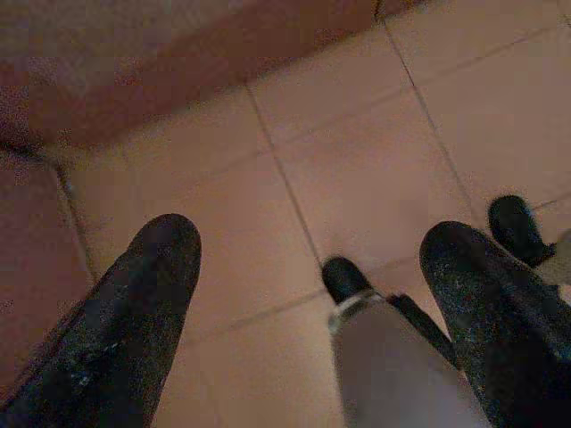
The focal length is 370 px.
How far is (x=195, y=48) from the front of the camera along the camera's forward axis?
0.504 metres

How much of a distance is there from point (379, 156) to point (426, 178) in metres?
0.092

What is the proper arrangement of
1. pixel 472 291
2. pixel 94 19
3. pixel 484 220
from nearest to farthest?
pixel 472 291, pixel 94 19, pixel 484 220

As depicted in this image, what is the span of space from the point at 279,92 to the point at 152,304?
66.5cm

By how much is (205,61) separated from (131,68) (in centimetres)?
10.8

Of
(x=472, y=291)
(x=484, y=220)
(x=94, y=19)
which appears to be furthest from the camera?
(x=484, y=220)

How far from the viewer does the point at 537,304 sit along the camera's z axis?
2.55 inches

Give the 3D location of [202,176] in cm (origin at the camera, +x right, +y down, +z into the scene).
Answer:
(-16.6, -7.1, 70.0)

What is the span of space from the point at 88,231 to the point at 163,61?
15.88 inches

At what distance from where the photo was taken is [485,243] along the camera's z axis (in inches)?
3.35

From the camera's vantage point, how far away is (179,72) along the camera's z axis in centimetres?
54.5

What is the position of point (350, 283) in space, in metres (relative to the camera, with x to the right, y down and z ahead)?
(0.099, 0.112, 0.582)

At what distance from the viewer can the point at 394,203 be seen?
2.125ft

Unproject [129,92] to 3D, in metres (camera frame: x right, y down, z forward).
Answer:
(-0.241, -0.185, 0.546)

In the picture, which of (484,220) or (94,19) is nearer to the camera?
(94,19)

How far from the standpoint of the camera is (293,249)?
66.6 cm

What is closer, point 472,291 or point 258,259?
point 472,291

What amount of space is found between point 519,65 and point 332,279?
50.4cm

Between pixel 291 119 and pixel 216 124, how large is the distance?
0.484 feet

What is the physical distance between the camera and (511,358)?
6.7 cm

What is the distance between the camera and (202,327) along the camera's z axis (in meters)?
0.679

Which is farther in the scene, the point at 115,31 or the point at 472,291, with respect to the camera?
the point at 115,31

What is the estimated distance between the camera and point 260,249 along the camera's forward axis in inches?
26.58
